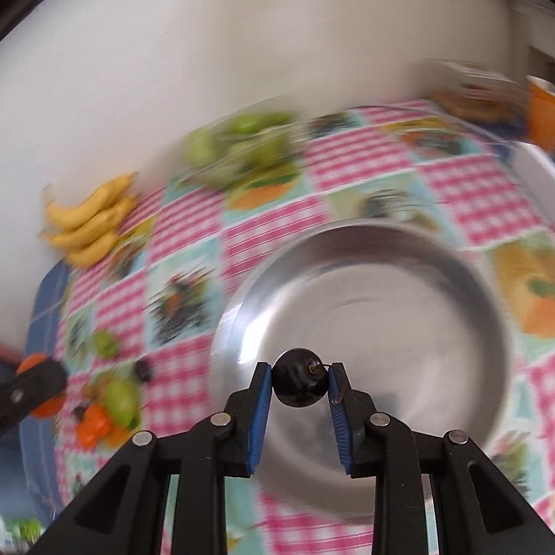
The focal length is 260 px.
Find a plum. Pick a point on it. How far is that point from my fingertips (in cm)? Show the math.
Where the fingertips would meet: at (298, 373), depth ~ 12.9 cm
Plum: at (299, 383), depth ~ 11.1 cm
Ahead = object depth - fingertip depth = 11.1 - 12.9 = -1.8 cm
Right of the fingertips ~ 0.0 cm
Down from the fingertips ~ 0.0 cm
Distance = sqrt(ahead**2 + right**2 + down**2) = sqrt((-1.8)**2 + 0.0**2 + 0.0**2) = 1.8 cm
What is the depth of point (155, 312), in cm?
28.7
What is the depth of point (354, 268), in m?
0.232
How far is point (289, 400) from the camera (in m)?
0.117
